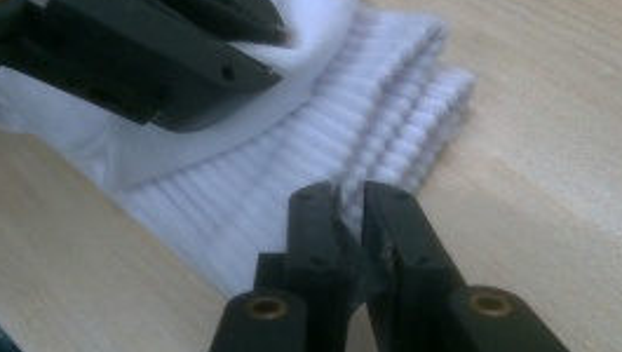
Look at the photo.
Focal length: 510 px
> What distance is pixel (116, 15) from the camera at? Reply in plain English.
Its depth is about 79 mm.
> Looking at this photo, what's the depth of pixel (325, 99)? Reply in plain English.
Roughly 100 mm.
> Could you check if pixel (559, 181) is closer to the camera than 200 mm? (yes/no)
yes
> From the camera's point of view, which is nearer: pixel (188, 113) or pixel (36, 26)? Reply in plain English.
Pixel (36, 26) is closest.
> the camera and pixel (165, 73) more than 130 mm apart? (yes/no)
no
> Could you estimate how far pixel (362, 69) is from the camera? Reply in plain English.
Approximately 100 mm.
